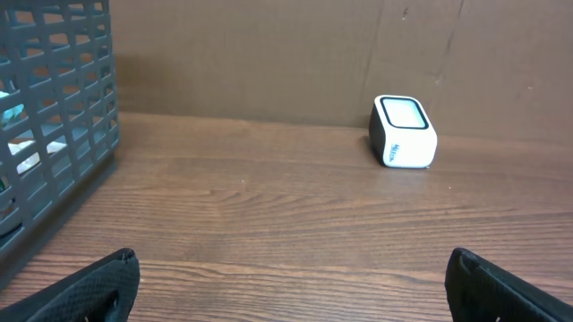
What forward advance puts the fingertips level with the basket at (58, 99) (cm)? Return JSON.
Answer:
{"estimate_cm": 19.9}
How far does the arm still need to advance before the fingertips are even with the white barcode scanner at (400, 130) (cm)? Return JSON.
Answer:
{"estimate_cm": 37.5}
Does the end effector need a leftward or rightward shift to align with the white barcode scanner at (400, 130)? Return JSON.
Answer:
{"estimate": "right"}
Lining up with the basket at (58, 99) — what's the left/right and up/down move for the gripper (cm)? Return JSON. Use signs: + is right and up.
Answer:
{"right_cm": -21.6, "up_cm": 0.5}
